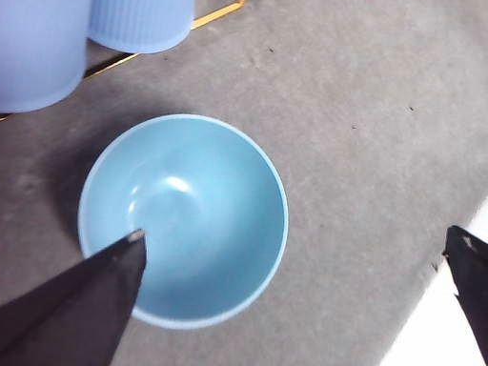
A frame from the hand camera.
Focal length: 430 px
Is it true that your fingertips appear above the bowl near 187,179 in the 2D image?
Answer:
no
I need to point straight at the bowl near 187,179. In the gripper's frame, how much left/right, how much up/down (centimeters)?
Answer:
left 7.6 centimeters, down 5.9 centimeters
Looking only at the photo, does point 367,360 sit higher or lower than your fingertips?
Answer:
lower
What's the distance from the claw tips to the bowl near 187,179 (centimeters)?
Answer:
18.8 centimeters
